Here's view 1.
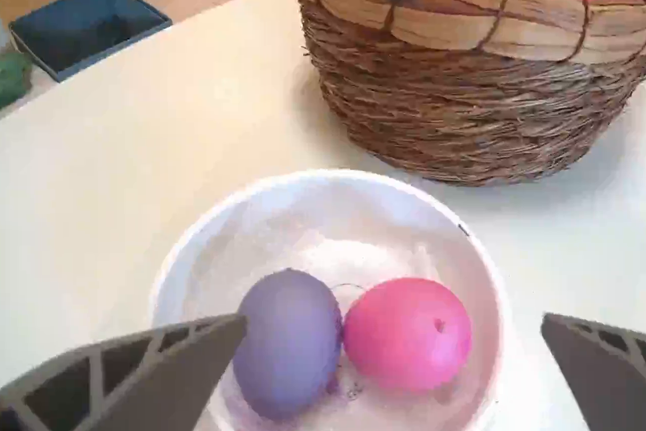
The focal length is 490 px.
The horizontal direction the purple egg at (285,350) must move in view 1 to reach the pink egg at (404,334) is right.
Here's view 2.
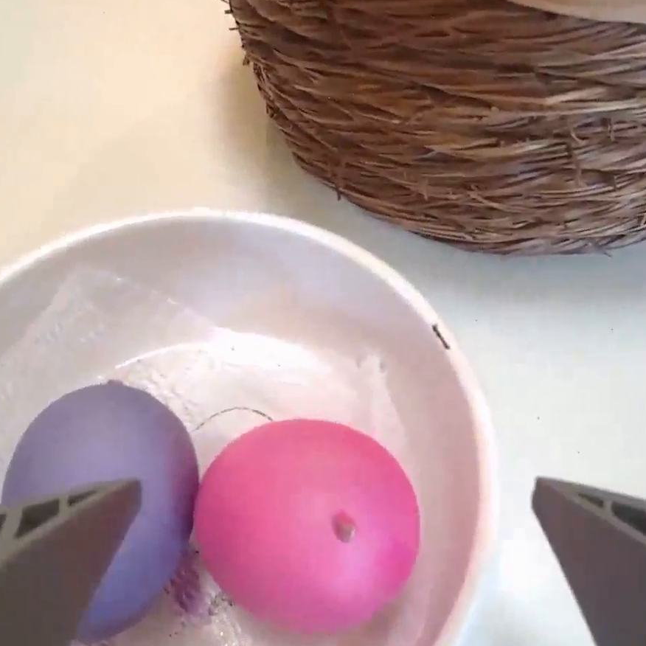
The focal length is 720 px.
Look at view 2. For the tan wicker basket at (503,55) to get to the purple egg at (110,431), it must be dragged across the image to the left.
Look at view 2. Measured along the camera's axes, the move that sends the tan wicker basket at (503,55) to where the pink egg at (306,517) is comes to 45 mm left, 96 mm down and 43 mm back.
